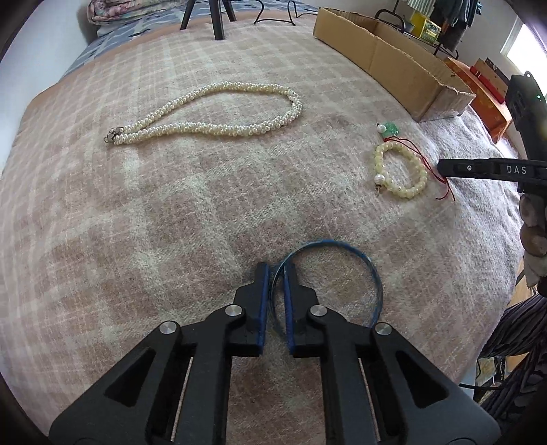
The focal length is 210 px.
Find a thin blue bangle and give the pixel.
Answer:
[342, 245]

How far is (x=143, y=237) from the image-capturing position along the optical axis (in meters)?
0.12

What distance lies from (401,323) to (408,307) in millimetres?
13

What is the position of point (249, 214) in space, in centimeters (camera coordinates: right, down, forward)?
(-1.5, -0.1, 12.9)

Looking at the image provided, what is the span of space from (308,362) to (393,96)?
0.30 metres

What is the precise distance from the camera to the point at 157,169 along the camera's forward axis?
0.14 m

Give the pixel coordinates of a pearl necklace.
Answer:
(204, 113)

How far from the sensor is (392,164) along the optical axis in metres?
0.16

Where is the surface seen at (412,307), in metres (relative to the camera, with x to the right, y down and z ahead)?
(0.096, 0.063, 0.113)

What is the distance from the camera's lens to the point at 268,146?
15.1 centimetres

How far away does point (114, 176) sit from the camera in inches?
5.08

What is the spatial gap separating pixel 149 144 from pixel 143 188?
43 mm

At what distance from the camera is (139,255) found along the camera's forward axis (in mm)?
110

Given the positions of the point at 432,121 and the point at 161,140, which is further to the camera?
the point at 432,121

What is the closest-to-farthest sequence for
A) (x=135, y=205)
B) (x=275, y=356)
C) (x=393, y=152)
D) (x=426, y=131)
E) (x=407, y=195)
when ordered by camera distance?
(x=275, y=356) → (x=135, y=205) → (x=407, y=195) → (x=393, y=152) → (x=426, y=131)

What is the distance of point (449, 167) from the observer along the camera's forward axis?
0.509 feet

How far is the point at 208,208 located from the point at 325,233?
0.07 meters

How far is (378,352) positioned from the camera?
0.05 meters
